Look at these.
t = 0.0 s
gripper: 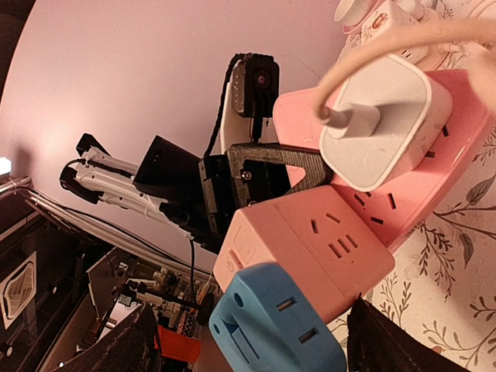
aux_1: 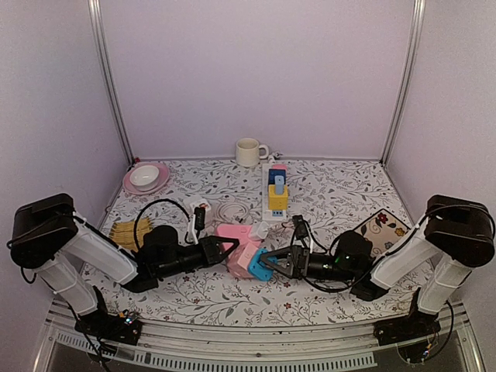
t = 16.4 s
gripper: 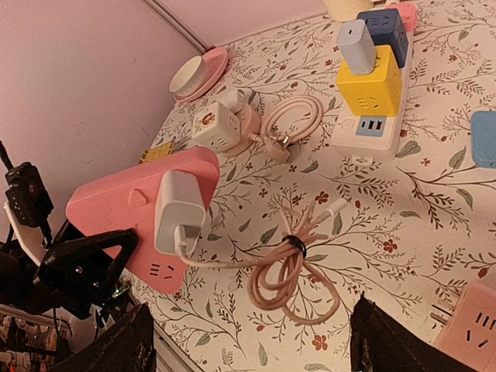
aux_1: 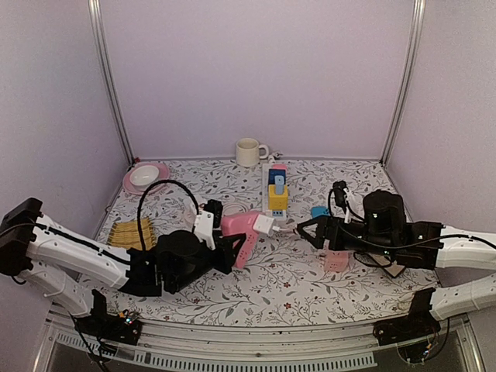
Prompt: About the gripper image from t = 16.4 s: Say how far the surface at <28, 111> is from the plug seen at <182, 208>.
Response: 0.67 m

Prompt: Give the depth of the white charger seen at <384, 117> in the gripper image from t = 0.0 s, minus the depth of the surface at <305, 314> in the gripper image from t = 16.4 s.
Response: -0.20 m

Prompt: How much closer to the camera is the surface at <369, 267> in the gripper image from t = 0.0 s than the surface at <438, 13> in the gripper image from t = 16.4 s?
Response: 0.20 m

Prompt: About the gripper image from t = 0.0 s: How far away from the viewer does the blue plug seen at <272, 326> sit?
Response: 0.07 m

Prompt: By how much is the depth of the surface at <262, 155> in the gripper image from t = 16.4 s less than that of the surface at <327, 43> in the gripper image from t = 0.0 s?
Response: 0.22 m

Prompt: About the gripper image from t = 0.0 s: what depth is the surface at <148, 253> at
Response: 0.73 m

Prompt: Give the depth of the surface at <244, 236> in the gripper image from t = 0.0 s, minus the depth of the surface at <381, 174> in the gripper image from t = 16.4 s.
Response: -0.17 m

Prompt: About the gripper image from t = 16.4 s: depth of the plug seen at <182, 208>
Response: 0.15 m

